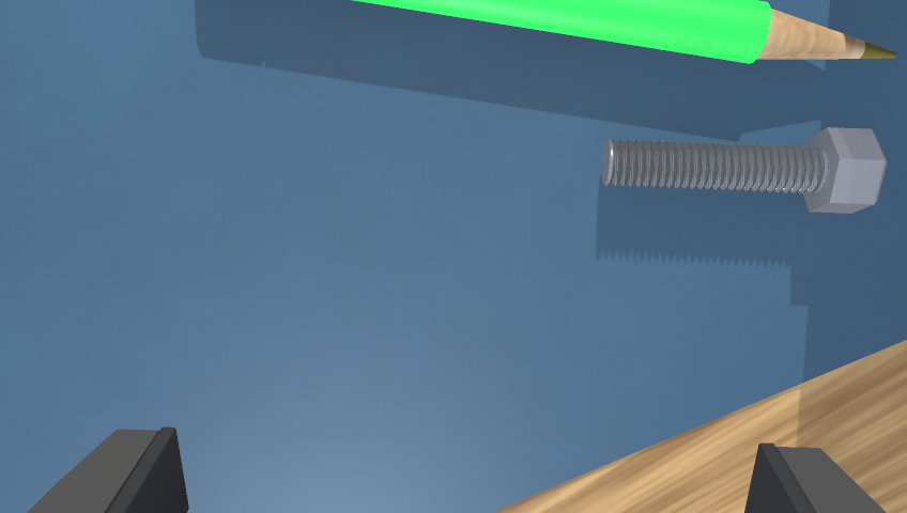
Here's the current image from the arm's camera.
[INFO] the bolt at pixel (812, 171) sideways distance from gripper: Right: 6.9 cm
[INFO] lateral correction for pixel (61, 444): Left
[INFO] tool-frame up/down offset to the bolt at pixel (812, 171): Up: 2.4 cm
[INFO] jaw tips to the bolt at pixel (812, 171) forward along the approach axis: 6.5 cm
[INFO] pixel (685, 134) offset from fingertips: Right: 4.6 cm, up: 2.8 cm, forward: 7.7 cm
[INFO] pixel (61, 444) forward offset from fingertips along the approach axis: 7.6 cm
